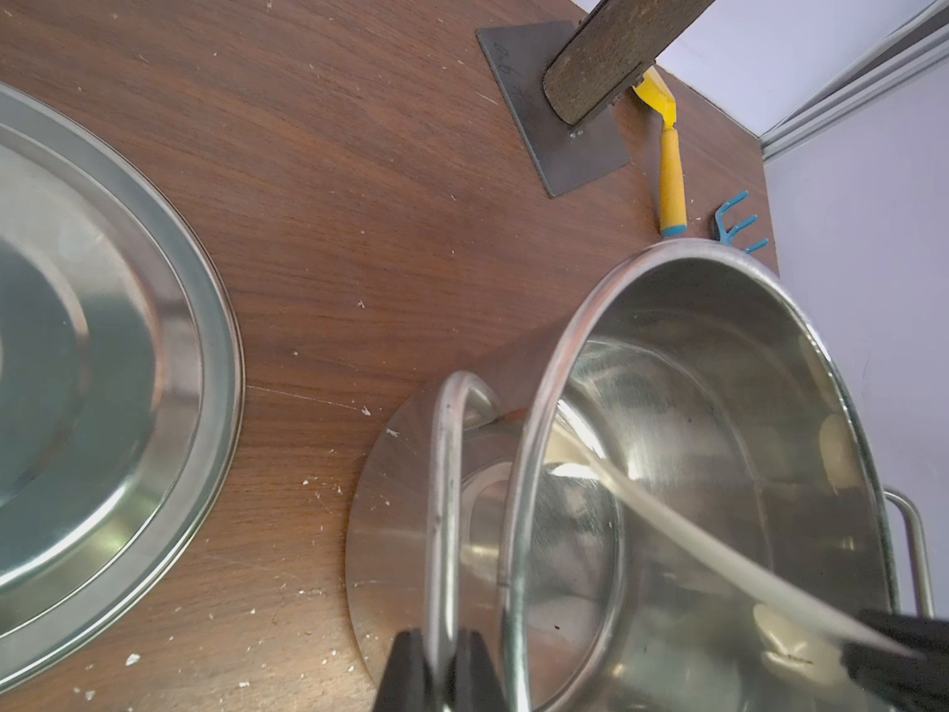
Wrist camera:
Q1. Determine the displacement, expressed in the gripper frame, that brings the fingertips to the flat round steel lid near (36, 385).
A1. left 182 millimetres, up 5 millimetres, forward 107 millimetres

